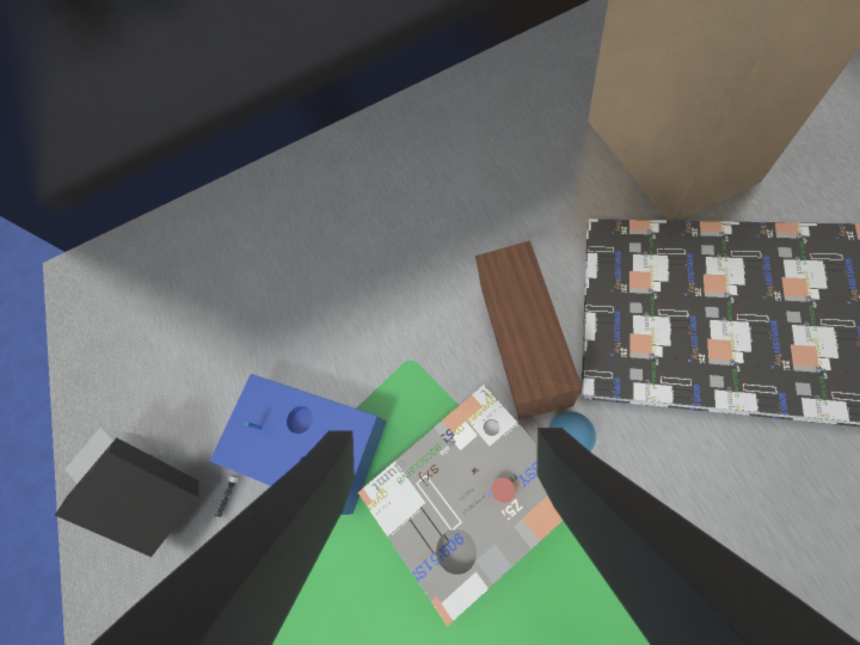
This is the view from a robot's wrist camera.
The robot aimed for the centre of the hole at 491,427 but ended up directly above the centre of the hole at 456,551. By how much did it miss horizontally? 10cm
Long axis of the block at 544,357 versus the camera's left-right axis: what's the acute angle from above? 78°
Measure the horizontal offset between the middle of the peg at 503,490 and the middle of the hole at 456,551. 6cm
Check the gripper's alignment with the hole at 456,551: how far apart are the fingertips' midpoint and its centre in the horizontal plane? 6cm
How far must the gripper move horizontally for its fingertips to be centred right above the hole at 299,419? 18cm
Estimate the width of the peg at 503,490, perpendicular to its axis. 2cm
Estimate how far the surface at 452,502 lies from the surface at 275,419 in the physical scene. 17cm
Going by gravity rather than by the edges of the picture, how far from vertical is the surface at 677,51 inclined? 0°
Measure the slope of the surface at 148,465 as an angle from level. 89°
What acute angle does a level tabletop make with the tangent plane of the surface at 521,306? 0°
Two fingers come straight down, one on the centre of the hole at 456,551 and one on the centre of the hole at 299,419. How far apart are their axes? 17cm
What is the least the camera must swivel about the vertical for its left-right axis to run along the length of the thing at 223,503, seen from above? 73°
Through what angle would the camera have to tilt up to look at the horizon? 66°
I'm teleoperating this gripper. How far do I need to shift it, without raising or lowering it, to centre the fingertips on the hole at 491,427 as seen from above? 5cm
